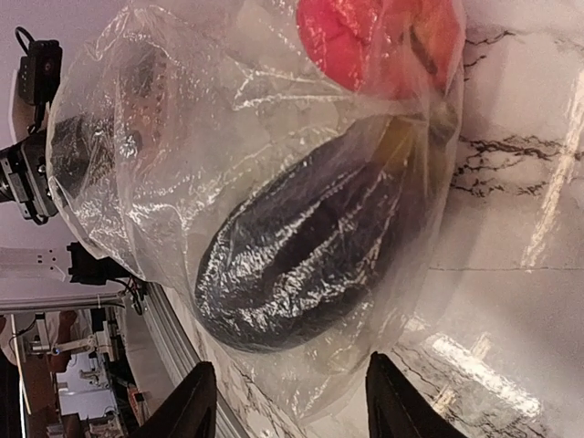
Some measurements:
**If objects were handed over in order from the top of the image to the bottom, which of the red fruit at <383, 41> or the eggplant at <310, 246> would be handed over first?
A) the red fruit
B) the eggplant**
A

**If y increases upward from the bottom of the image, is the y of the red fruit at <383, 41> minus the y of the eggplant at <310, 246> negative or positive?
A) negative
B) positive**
B

